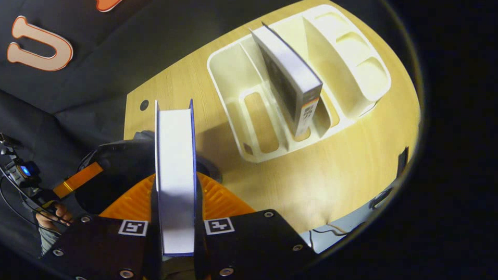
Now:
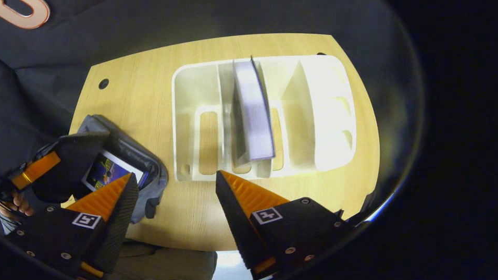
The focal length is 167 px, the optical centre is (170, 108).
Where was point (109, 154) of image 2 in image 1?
hidden
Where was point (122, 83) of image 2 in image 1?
[161, 98]
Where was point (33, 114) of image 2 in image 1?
[83, 150]
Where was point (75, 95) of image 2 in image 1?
[119, 126]
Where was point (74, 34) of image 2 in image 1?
[104, 64]
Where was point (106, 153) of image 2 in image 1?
hidden
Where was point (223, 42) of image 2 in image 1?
[235, 34]
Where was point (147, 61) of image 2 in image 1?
[178, 72]
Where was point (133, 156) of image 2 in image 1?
hidden
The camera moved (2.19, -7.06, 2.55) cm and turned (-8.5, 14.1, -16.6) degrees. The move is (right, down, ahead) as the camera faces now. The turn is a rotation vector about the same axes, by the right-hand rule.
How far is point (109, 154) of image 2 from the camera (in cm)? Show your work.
In image 1: hidden, so can't triangulate
Depth by eye: about 45.1 cm
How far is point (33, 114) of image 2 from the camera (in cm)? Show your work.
In image 1: (83, 150)
Lens distortion: too large to triangulate
Depth by eye: about 78.4 cm
